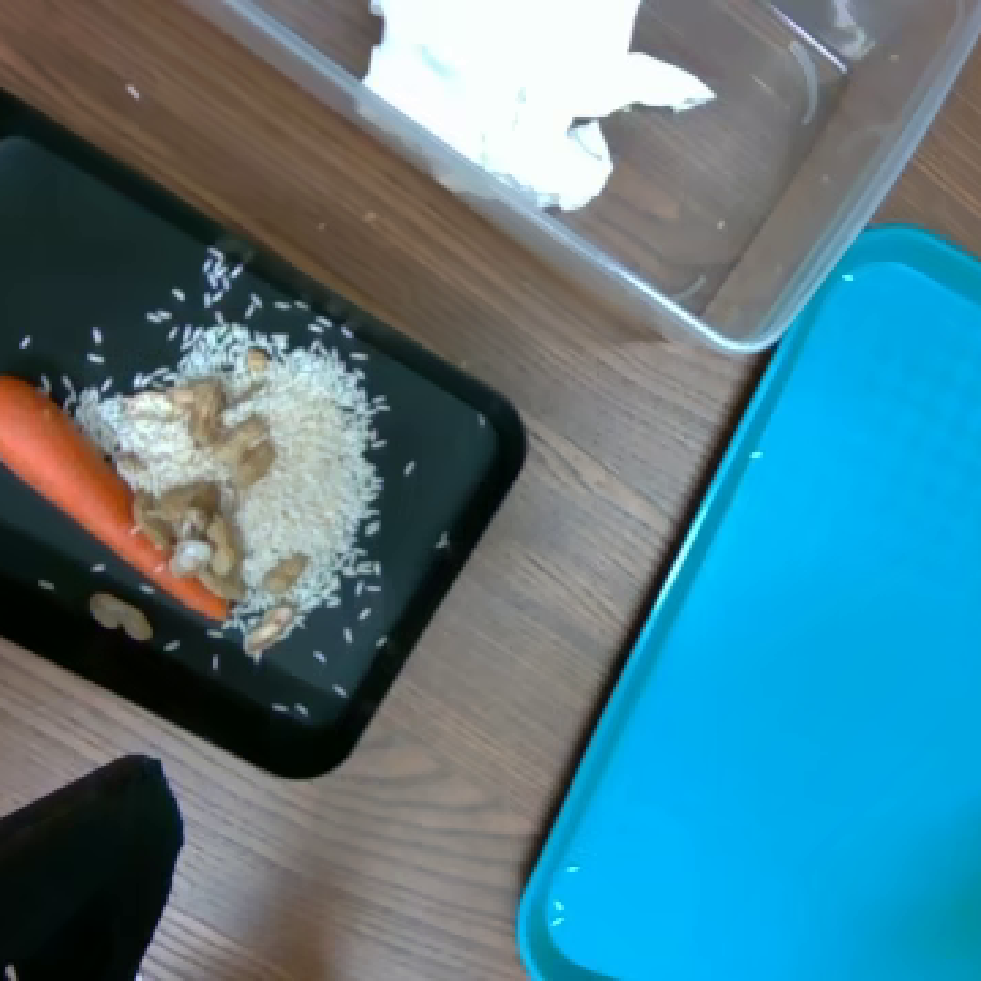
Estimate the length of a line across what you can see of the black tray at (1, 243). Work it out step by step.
True size ≈ 19.9 cm
Edges: (0, 631), (241, 239)
Size in pixels = sqrt((241 - 0)^2 + (631 - 239)^2) = 460 px
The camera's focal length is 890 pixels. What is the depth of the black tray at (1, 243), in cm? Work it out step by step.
Distance from the camera = focal length * true size / size in pixels = 890 * 19.9 / 460 = 38.5 cm
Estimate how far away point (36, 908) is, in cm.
7.2
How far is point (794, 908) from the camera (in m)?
0.46
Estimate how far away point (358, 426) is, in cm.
39.7
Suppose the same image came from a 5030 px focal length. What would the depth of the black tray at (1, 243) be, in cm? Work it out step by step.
Distance from the camera = focal length * true size / size in pixels = 5030 * 19.9 / 460 = 217.6 cm
